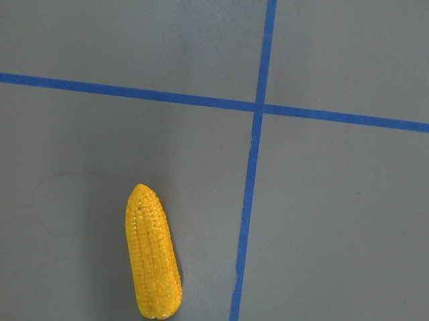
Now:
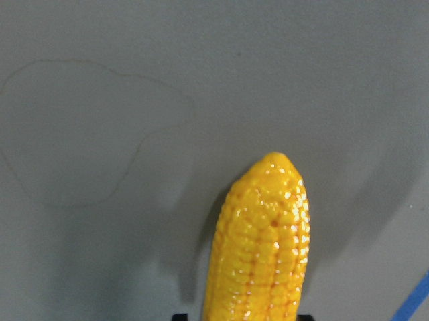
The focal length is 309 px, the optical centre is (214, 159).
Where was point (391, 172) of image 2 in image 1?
[198, 178]
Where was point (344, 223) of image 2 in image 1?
[189, 207]
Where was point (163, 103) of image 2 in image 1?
[95, 179]
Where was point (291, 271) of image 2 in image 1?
[152, 226]
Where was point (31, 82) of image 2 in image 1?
[44, 187]
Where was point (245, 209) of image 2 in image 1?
[129, 207]
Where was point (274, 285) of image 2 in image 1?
[147, 233]
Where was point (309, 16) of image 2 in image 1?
[138, 132]
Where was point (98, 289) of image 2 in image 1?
[90, 274]
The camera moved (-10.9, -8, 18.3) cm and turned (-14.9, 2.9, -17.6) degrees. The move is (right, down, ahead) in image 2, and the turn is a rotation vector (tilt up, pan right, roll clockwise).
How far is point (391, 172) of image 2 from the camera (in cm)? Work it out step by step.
Match in image 1: (198, 178)
Lens distortion: small
With the camera's turn undone = (198, 178) rotated by (14.9, -2.9, 17.6) degrees = (189, 90)
Shift in x = 189 − 391 = -202 px
Pixels from centre = 189 − 214 = -25 px
Depth = (focal length × move right − pixels from centre × move ahead) ÷ shift = (309 × (-10.9) − (-25) × 18.3) ÷ (-202) = (-3368.1 − (-457.5)) ÷ (-202) = -2910.6 ÷ (-202) = 14.4 cm
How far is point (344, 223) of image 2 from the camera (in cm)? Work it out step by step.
Match in image 1: (189, 207)
Lens distortion: small
With the camera's turn undone = (189, 207) rotated by (14.9, -2.9, 17.6) degrees = (172, 115)
Shift in x = 172 − 344 = -172 px
Pixels from centre = 172 − 214 = -42 px
Depth = (focal length × move right − pixels from centre × move ahead) ÷ shift = (309 × (-10.9) − (-42) × 18.3) ÷ (-172) = (-3368.1 − (-768.6)) ÷ (-172) = -2599.5 ÷ (-172) = 15.1 cm
